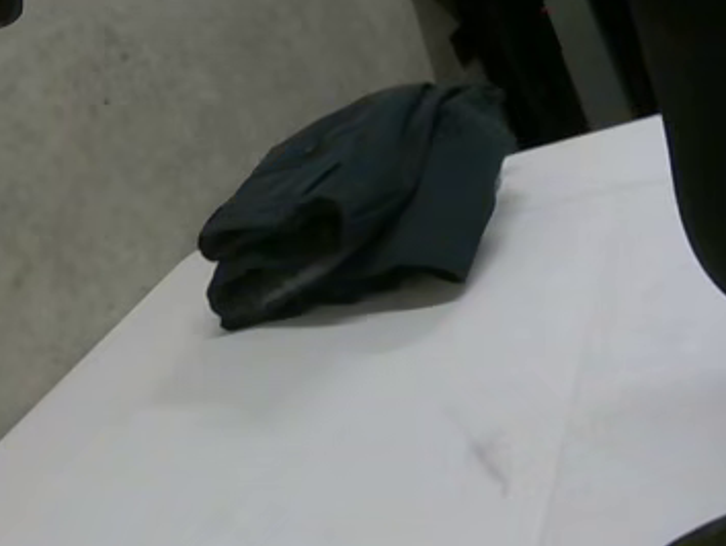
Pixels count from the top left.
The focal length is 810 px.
Query: How far away does the spot at pixel [700, 292] sit from the point where this was shot in mm?
Result: Around 467 millimetres.
Query: distance from the spot at pixel [700, 292] to the spot at pixel [271, 274] in mm?
Result: Around 313 millimetres.
Query: distance from camera to the spot at pixel [271, 274] in mm?
Result: Around 639 millimetres.
Query: the depth at the spot at pixel [419, 271] in mm?
Result: Around 638 millimetres.
Query: From the spot at pixel [419, 271], how far is the spot at pixel [470, 425] in mm?
Result: Around 207 millimetres.
